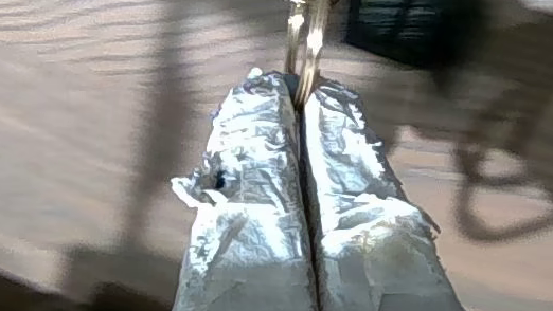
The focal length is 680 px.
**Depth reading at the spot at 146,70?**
That's 347 millimeters.

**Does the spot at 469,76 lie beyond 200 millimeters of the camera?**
yes

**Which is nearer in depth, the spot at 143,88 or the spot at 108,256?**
The spot at 143,88 is nearer the lens.

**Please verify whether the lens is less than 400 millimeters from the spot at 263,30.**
yes

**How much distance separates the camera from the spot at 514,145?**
Roughly 302 millimeters from the viewpoint.

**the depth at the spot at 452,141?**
Close to 310 millimeters.

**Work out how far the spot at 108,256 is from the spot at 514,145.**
My estimate is 238 millimeters.

